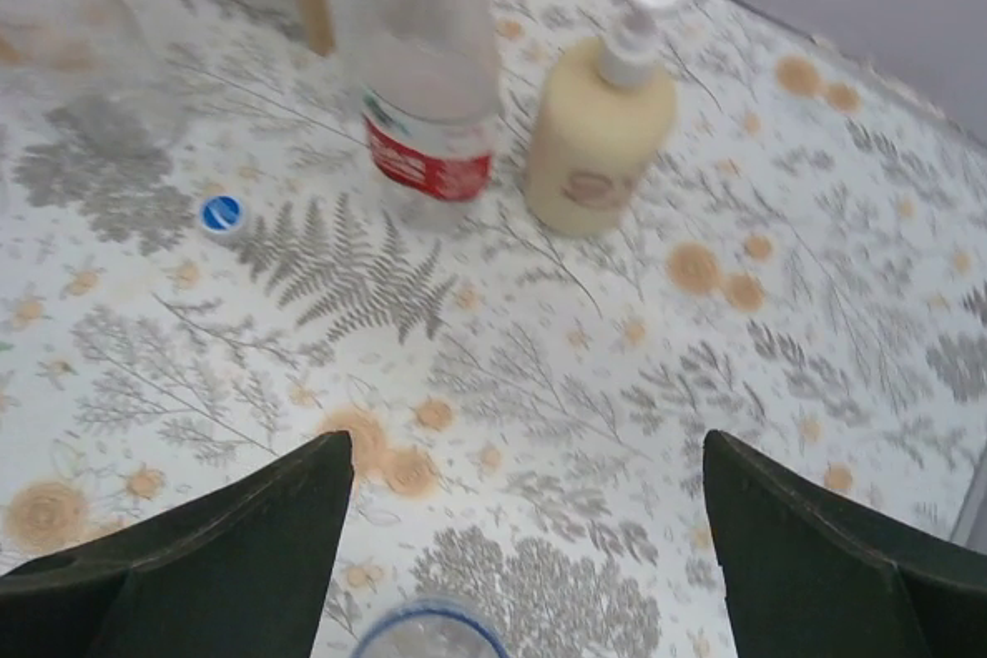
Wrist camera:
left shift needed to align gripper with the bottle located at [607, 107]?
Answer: no
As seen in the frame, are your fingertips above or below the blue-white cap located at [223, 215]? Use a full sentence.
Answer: The fingertips appear below the blue-white cap located at [223, 215] in the frame.
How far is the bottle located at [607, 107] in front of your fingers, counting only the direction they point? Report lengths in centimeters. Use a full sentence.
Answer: Along the tool axis, the bottle located at [607, 107] sits beyond the tool tip by 24.5 cm.
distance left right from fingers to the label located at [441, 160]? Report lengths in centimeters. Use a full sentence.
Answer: Centering the tool tip on the label located at [441, 160] calls for a sideways translation of 5.1 cm left.
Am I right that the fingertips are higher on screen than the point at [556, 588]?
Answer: Yes.
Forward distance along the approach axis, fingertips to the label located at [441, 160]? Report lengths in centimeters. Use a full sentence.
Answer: The forward distance from the fingertips along the gripper's pointing direction to the label located at [441, 160] is 23.9 cm.
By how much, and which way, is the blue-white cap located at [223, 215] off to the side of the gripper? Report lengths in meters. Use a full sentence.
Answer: For the fingers to line up with the blue-white cap located at [223, 215], the hand should shift 0.197 m left.
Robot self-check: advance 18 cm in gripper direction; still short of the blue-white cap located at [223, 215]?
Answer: yes
